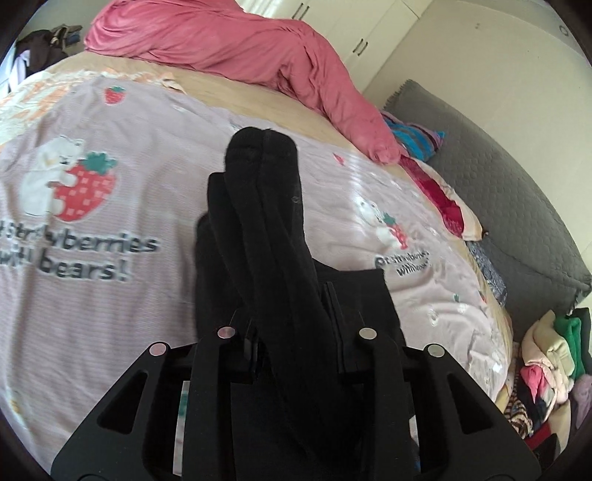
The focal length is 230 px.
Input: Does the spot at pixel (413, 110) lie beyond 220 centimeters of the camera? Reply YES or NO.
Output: NO
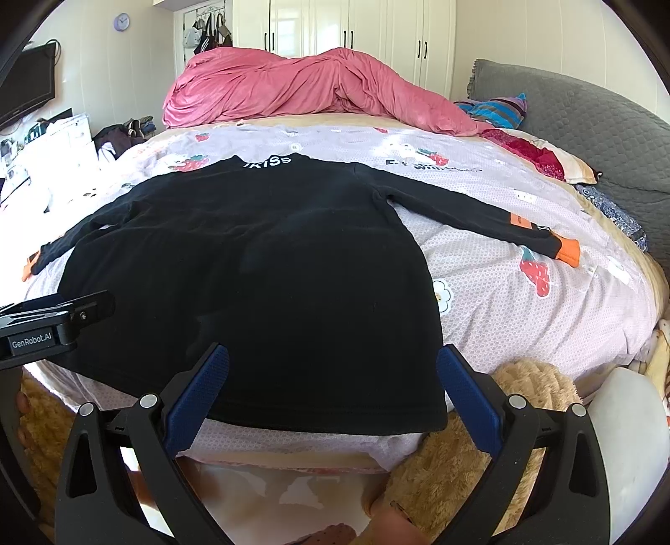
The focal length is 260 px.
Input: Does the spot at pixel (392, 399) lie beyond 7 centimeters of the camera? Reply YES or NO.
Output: YES
